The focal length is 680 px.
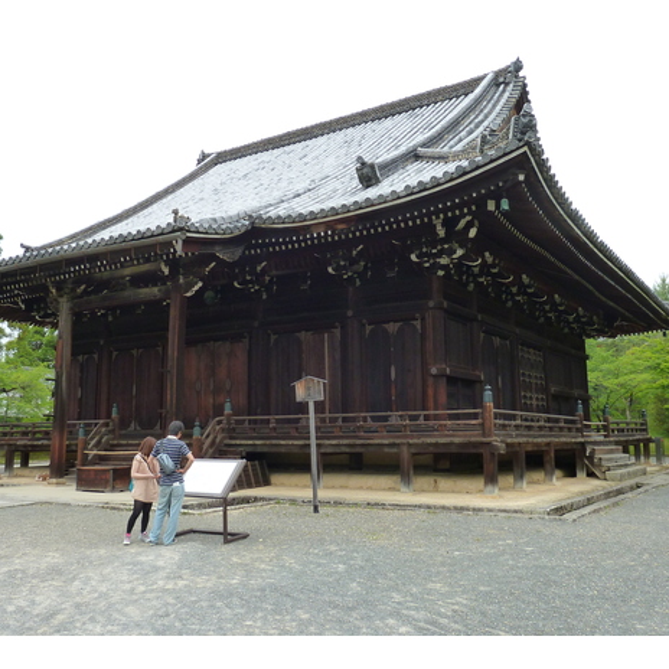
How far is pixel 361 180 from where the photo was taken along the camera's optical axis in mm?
13623

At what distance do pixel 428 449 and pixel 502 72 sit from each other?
45.6ft

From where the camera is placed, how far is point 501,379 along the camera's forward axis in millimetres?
16065

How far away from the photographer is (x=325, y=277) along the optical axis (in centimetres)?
1458

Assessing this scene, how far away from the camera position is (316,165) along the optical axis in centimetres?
1996

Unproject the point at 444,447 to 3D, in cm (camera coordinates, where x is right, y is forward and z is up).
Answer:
(192, 1198, -197)

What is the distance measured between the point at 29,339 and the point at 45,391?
31.9ft

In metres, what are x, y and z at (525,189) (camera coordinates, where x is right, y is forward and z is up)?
(3.24, 11.55, 2.46)

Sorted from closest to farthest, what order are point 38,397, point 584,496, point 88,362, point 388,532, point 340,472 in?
point 388,532, point 584,496, point 340,472, point 88,362, point 38,397

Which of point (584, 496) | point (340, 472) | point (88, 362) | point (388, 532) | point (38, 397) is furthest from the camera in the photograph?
point (38, 397)

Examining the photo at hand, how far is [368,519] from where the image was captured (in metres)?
9.50

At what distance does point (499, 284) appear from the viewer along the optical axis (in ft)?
51.3

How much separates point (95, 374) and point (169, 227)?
7908 millimetres

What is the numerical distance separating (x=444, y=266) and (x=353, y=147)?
8.87 meters

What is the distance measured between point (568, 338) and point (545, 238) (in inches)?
337

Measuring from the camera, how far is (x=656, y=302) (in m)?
20.3

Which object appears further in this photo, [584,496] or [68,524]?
[584,496]

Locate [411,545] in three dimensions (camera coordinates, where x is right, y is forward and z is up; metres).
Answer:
(0.84, 7.53, -2.30)

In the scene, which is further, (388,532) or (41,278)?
(41,278)

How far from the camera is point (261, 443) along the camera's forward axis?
1342 centimetres

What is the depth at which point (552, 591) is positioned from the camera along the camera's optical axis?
5478 millimetres

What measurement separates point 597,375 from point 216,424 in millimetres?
24830
